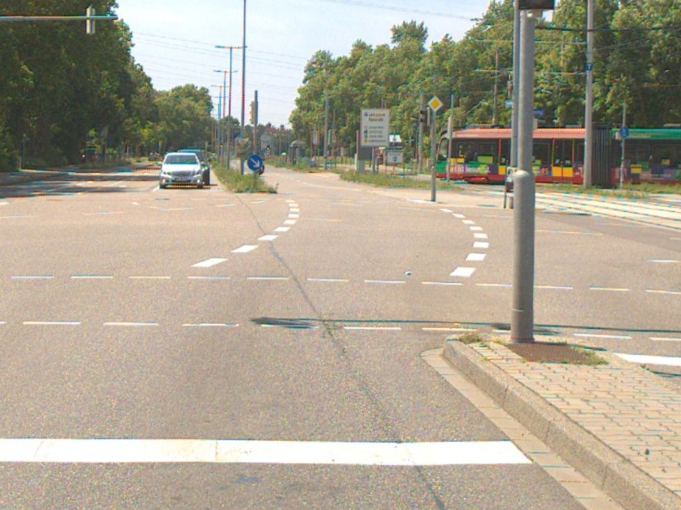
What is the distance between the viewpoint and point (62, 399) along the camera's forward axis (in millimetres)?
8276

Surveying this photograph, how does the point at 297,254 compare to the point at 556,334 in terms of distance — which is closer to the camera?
the point at 556,334

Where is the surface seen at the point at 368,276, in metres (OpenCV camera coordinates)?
(0.34, 0.25, 16.79)

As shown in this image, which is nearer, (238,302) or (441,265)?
(238,302)

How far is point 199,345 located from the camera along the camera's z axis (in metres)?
10.7

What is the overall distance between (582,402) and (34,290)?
314 inches

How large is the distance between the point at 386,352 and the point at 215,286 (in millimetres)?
5027

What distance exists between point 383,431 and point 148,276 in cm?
891

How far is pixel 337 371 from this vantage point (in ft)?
31.1

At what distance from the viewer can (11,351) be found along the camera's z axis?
397 inches

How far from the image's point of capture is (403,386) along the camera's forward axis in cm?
889

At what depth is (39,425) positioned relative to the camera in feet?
24.5

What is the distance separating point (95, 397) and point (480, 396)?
2418 millimetres

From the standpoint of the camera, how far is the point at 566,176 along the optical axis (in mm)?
78547

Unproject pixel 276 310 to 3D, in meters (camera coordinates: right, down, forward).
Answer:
(-0.61, 0.51, 12.95)

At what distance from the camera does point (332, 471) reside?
656cm

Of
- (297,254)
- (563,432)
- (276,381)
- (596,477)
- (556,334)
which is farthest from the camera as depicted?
(297,254)

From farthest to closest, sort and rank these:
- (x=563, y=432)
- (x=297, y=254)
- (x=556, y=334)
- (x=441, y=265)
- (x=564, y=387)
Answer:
(x=297, y=254) → (x=441, y=265) → (x=556, y=334) → (x=564, y=387) → (x=563, y=432)

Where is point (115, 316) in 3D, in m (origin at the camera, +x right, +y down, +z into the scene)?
(-2.06, 0.54, 12.32)

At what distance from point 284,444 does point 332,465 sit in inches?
21.3

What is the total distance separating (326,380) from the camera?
9.18 metres

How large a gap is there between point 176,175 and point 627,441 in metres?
50.0

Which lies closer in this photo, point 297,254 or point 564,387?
point 564,387
